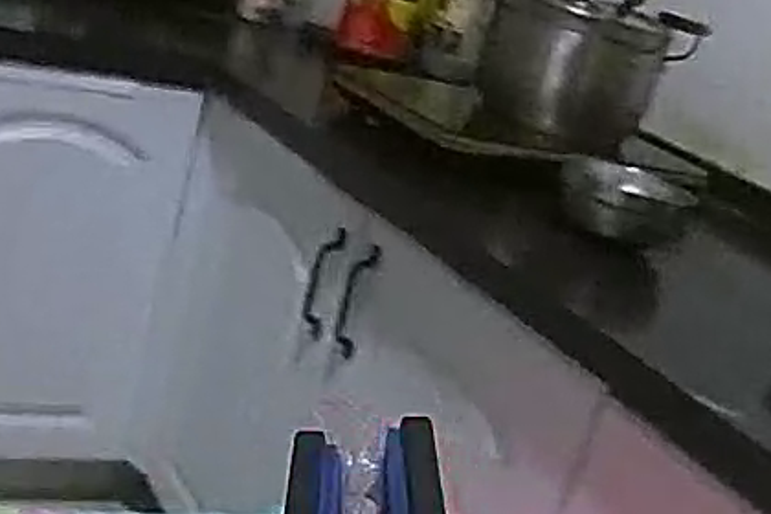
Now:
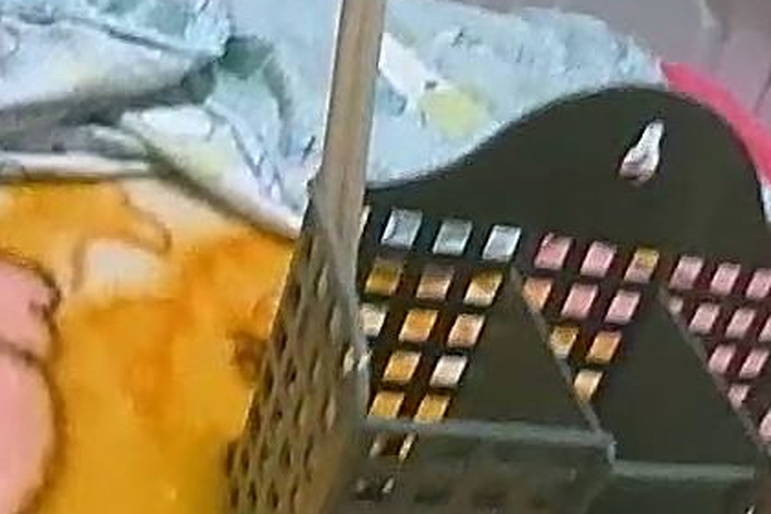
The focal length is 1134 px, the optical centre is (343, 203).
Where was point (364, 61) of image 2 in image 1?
out of view
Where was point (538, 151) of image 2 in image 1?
out of view
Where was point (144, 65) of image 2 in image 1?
out of view
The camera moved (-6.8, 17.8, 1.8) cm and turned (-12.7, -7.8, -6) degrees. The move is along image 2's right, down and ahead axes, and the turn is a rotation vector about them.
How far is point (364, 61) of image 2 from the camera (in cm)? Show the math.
Match in image 1: out of view, so can't triangulate
Estimated depth: about 26.9 cm
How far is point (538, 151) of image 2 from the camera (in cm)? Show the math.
Match in image 1: out of view, so can't triangulate
Estimated depth: about 28.6 cm
